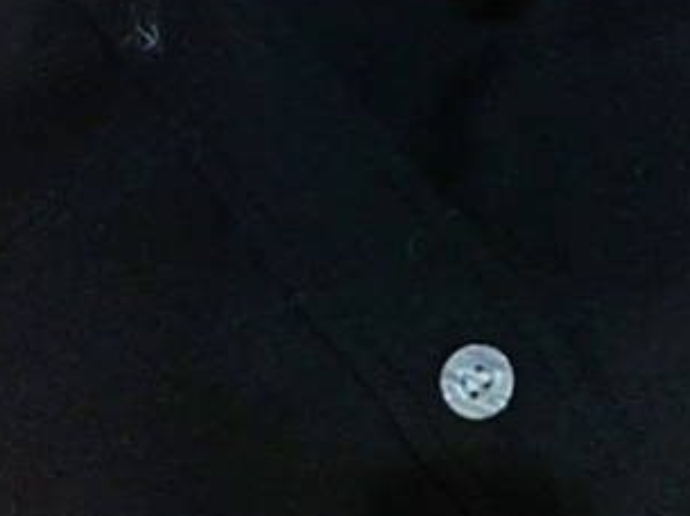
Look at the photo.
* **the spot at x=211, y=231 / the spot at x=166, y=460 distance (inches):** 1.8
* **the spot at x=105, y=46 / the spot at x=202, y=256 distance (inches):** 2.0
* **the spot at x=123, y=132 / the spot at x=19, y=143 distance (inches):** 1.0
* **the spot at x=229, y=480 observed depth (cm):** 14.0
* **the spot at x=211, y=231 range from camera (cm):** 15.7
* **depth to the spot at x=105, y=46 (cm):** 16.0
